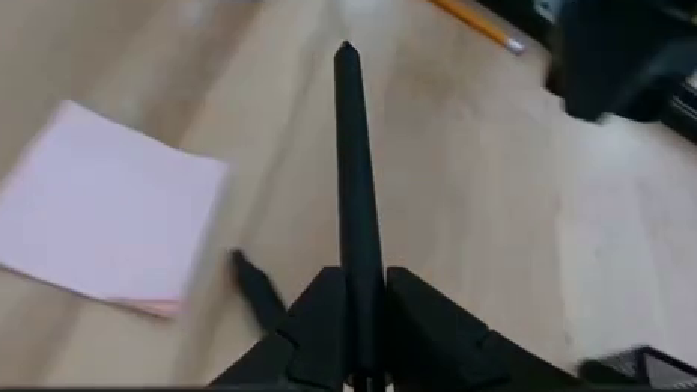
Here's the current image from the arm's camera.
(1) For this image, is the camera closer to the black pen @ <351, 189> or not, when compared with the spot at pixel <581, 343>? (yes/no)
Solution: Yes.
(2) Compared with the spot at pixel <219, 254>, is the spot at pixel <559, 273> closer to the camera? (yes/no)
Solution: No.
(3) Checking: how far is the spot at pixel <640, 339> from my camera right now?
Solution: Roughly 31.4 cm.
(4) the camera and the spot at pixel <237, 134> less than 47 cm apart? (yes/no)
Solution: Yes.
